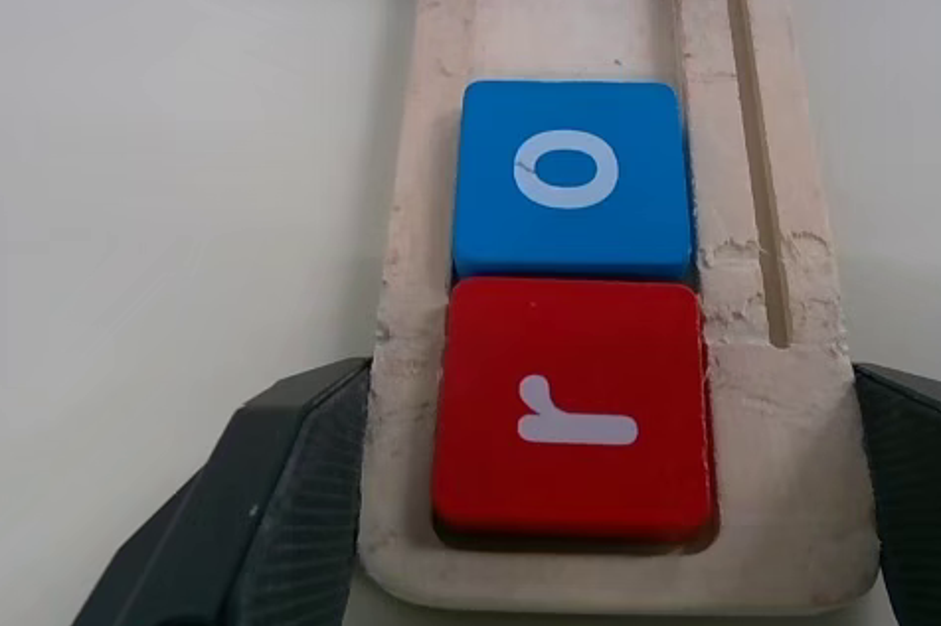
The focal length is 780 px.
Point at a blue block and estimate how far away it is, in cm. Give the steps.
Pixel: (570, 166)
Endpoints: (460, 177), (687, 180)
Size in the image = √((687 − 460)² + (180 − 177)²) = 227 px
Real size ≈ 3.0 cm
Distance = focal length × real size ÷ size in the image = 780 × 3.0 ÷ 227 = 10.3 cm
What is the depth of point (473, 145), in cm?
10.6
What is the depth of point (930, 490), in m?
0.079
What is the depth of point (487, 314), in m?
0.095
